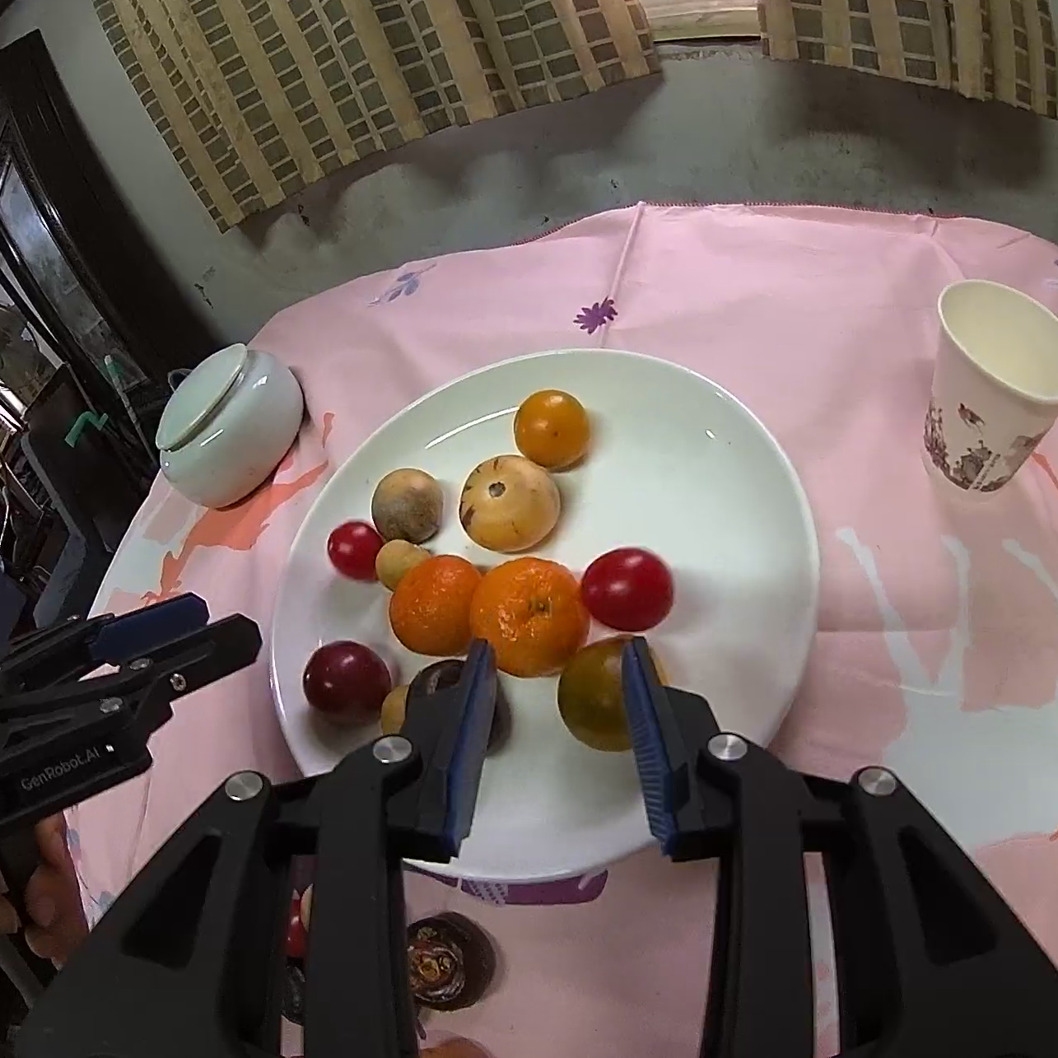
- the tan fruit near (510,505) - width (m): 0.045
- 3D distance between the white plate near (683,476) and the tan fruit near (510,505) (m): 0.082
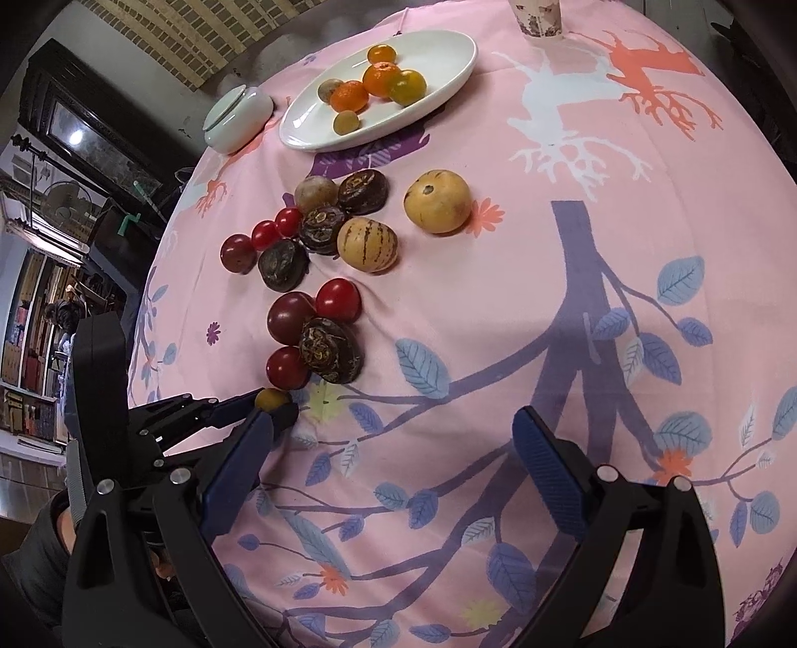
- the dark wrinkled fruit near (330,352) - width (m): 0.043
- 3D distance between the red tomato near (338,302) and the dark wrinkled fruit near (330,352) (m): 0.036
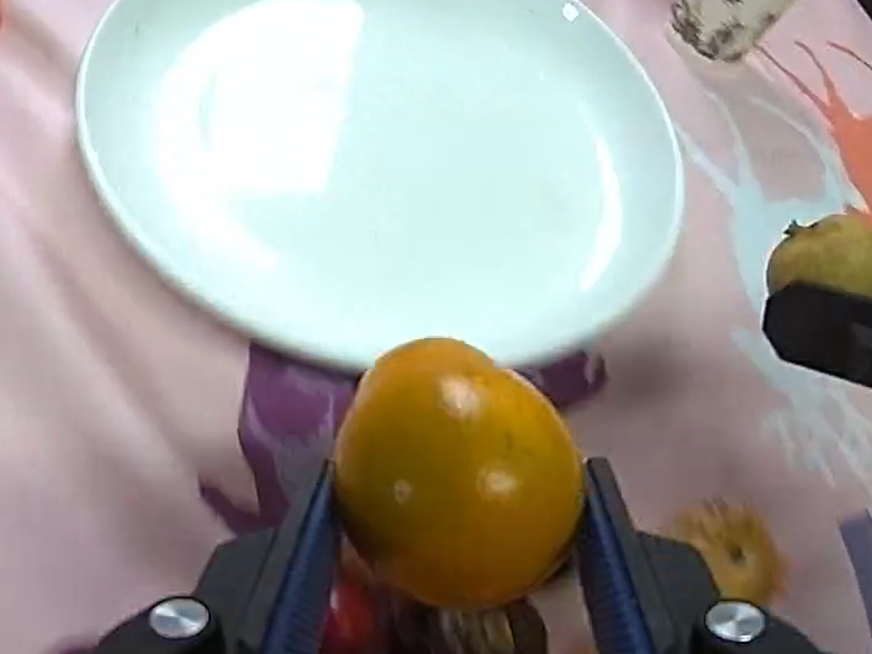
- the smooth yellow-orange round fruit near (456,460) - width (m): 0.038
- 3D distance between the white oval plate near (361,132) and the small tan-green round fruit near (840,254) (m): 0.217
